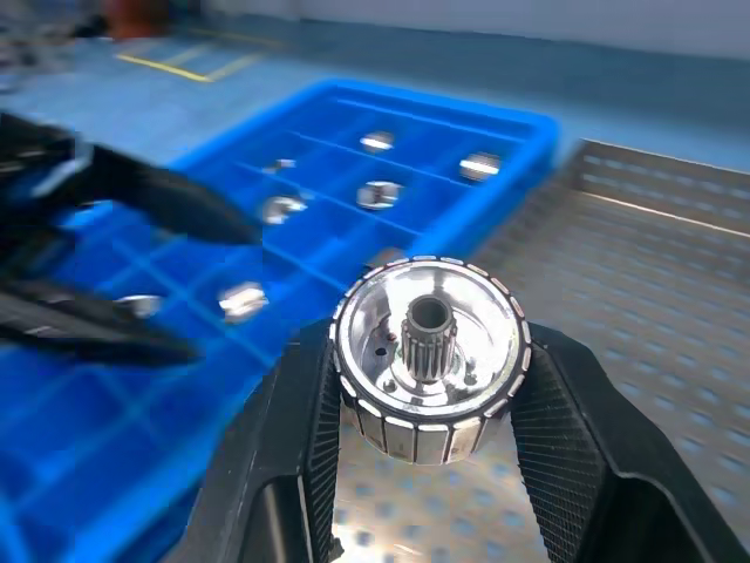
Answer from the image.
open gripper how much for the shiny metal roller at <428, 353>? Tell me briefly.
The width across the shiny metal roller at <428, 353> works out to 3 cm.
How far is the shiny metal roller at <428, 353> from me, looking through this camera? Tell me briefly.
The camera sees the shiny metal roller at <428, 353> at a depth of 8 cm.
